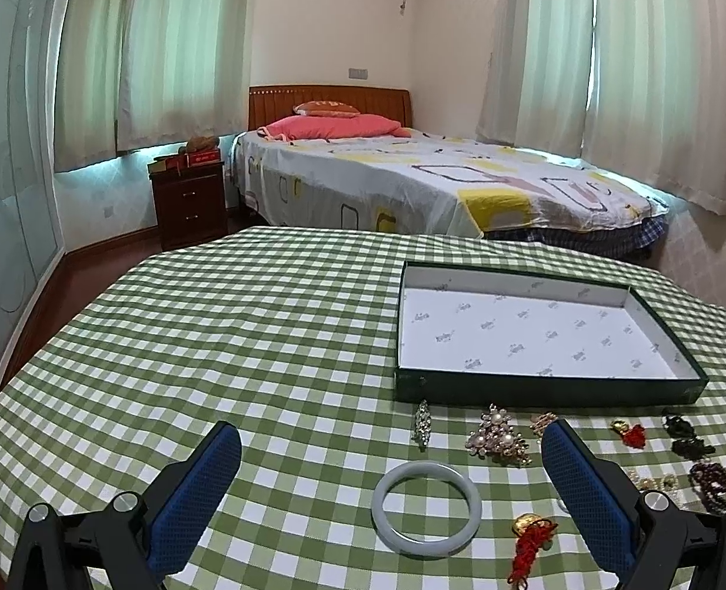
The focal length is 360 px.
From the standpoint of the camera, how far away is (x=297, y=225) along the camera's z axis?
1.37 m

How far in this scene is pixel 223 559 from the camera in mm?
159

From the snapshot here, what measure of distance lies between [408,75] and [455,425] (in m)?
3.18

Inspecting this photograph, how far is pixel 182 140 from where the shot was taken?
201.4 centimetres

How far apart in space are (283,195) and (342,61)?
1713 millimetres

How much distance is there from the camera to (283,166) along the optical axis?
1445 millimetres

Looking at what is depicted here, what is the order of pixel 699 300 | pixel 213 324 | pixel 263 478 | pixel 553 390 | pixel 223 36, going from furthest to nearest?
pixel 223 36 > pixel 699 300 > pixel 213 324 > pixel 553 390 > pixel 263 478

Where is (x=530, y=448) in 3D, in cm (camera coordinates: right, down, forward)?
(12.5, 11.4, 23.4)

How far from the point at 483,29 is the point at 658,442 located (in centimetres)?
270.5

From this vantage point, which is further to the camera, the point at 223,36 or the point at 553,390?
the point at 223,36

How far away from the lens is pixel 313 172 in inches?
47.22

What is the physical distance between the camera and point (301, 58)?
2.26m

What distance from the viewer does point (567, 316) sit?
40.0 centimetres

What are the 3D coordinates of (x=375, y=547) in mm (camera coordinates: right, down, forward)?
(4, 145, 173)

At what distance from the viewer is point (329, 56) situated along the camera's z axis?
2348 millimetres

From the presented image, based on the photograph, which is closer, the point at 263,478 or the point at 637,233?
the point at 263,478

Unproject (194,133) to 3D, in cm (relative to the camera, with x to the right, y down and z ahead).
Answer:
(-111.8, -106.9, 203.6)

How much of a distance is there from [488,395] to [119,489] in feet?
0.96

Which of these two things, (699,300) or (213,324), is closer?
(213,324)

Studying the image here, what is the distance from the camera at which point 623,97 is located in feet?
4.14

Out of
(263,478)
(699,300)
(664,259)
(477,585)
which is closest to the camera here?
(477,585)

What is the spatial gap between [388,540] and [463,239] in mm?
566

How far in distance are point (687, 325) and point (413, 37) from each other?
312.2 centimetres
